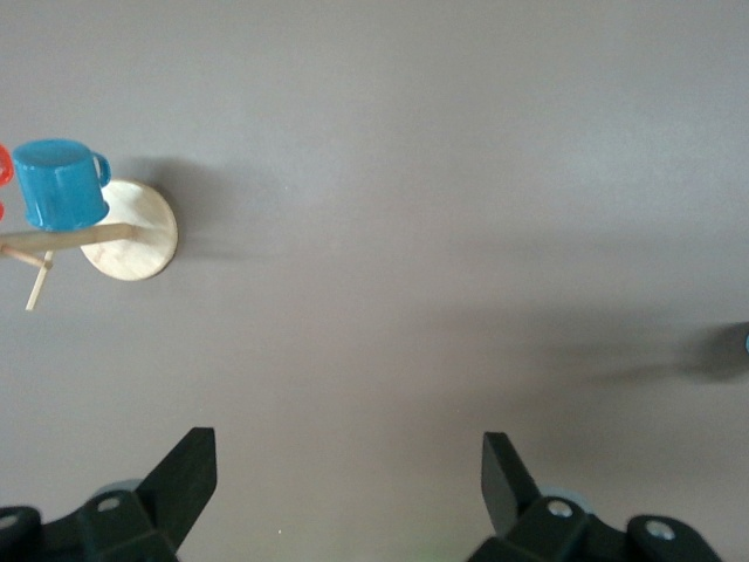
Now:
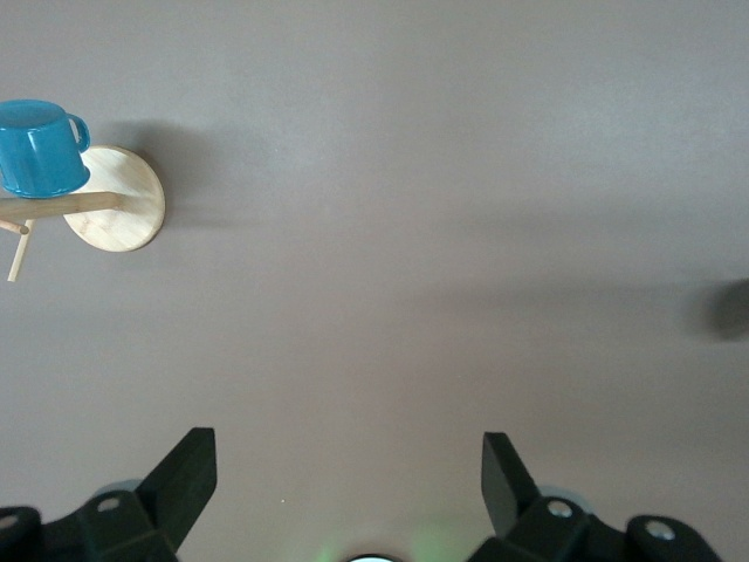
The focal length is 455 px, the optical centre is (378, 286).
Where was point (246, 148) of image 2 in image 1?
[258, 184]
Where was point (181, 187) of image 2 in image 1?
[194, 220]
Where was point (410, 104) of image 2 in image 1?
[416, 147]
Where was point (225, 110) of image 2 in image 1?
[239, 148]
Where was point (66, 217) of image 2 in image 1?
[82, 247]
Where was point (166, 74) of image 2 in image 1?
[185, 114]
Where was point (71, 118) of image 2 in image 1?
[96, 157]
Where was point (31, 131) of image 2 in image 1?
[57, 169]
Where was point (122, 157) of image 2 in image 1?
[138, 190]
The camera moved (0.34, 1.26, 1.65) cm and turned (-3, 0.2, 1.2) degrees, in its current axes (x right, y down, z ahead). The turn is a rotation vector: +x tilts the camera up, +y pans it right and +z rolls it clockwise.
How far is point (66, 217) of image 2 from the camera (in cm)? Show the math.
Match in image 1: (82, 247)
Lens distortion: small
With the camera's turn undone = (82, 247) rotated by (3, -0.2, -1.2) degrees = (77, 229)
Disparity in y = 229 − 217 = 12 px
Pixels from centre = 229 − 286 = -57 px
Depth = (focal length × move down − pixels from centre × move ahead) ÷ disparity = (455 × 1.26 − (-57) × 1.65) ÷ 12 = (573.3 − (-94.05)) ÷ 12 = 667.35 ÷ 12 = 55.6 cm
